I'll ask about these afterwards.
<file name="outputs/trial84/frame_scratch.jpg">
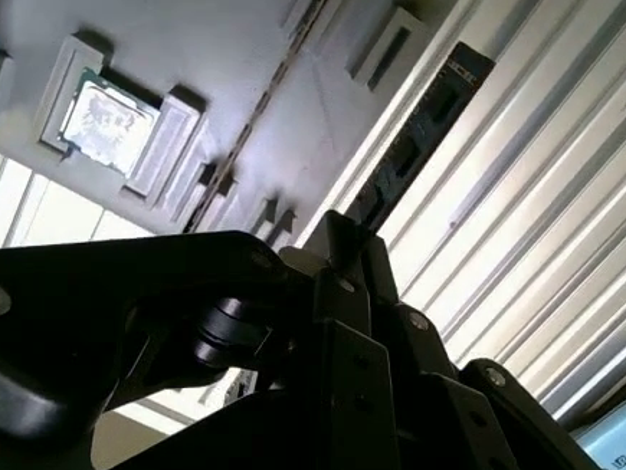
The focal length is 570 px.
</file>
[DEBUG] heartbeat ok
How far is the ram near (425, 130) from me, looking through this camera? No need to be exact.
6 inches.
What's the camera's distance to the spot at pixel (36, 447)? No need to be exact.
3 inches.
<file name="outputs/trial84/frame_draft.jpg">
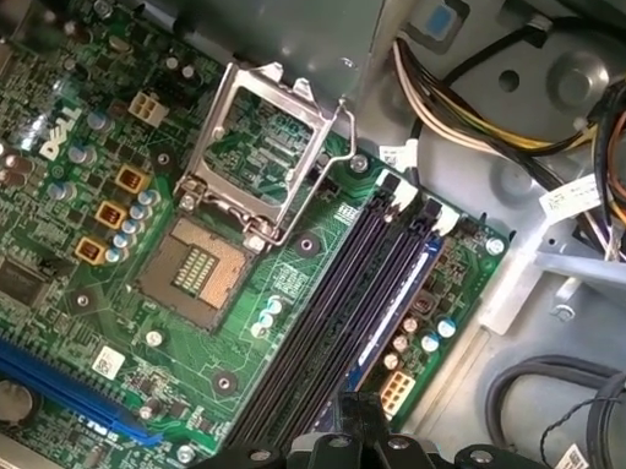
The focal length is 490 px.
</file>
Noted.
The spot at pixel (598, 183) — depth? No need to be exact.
7 inches.
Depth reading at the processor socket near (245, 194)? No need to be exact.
8 inches.
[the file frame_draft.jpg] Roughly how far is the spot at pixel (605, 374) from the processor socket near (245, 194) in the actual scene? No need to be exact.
7 inches.
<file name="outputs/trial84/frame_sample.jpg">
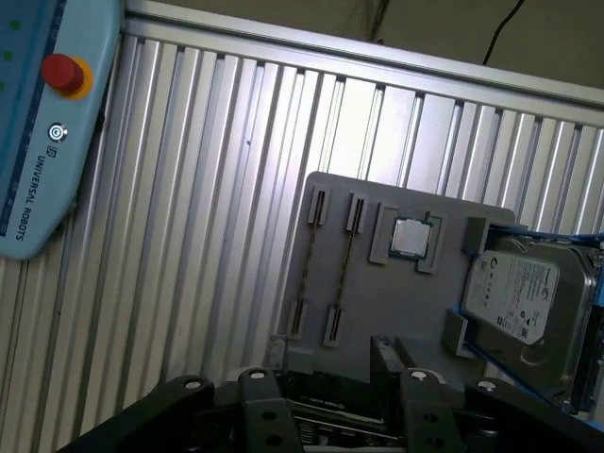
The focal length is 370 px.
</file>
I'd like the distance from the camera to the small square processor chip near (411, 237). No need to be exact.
14 inches.
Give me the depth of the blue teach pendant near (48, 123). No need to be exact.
13 inches.
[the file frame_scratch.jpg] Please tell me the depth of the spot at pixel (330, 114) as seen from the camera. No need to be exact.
11 inches.
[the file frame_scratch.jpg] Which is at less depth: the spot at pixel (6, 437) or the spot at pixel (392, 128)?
The spot at pixel (6, 437).
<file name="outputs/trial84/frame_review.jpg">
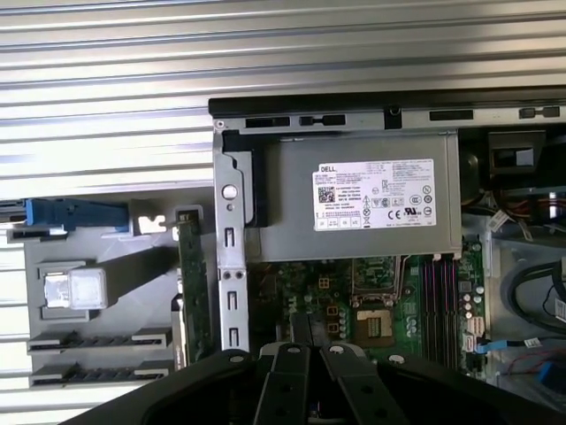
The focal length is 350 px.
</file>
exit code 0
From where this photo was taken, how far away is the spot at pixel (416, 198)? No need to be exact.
9 inches.
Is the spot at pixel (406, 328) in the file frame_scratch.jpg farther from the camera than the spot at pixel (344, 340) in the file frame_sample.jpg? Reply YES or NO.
NO.
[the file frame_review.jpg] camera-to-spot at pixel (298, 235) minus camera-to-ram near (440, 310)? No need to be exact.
-5 inches.
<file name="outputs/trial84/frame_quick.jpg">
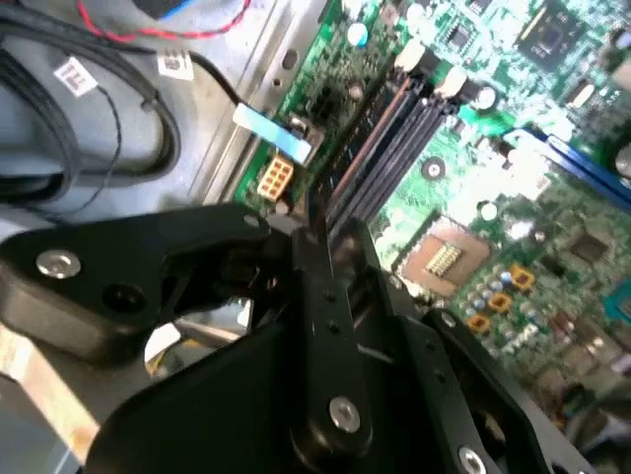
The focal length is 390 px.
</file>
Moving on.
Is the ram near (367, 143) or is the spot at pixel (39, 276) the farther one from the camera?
The ram near (367, 143).
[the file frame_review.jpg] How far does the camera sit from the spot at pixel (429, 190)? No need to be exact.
9 inches.
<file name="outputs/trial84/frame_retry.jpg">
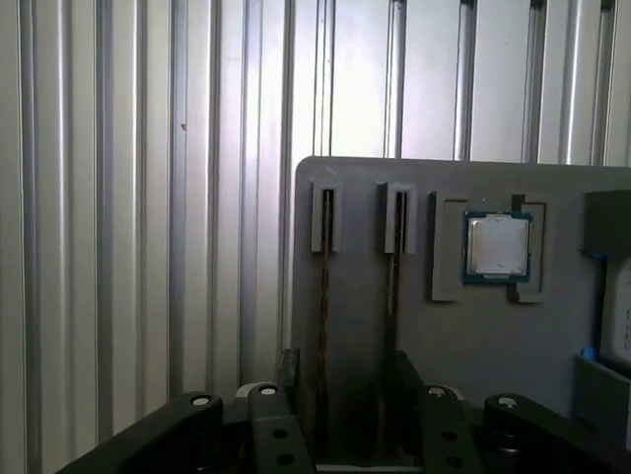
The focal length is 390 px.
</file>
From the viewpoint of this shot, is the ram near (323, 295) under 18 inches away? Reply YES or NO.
YES.
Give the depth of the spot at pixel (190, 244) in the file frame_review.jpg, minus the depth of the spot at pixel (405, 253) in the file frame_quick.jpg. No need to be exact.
4 inches.
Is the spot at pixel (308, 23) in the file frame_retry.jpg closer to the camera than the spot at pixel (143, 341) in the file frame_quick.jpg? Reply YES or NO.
NO.
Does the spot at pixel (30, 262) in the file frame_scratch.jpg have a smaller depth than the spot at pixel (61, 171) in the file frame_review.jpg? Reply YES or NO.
YES.
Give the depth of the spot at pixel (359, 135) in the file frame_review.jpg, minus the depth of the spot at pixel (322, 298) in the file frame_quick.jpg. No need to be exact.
5 inches.
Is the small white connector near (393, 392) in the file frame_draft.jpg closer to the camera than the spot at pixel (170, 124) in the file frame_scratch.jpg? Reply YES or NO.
YES.
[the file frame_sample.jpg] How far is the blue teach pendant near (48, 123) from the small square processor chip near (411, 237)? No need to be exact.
14 inches.
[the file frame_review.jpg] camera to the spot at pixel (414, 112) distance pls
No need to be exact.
8 inches.
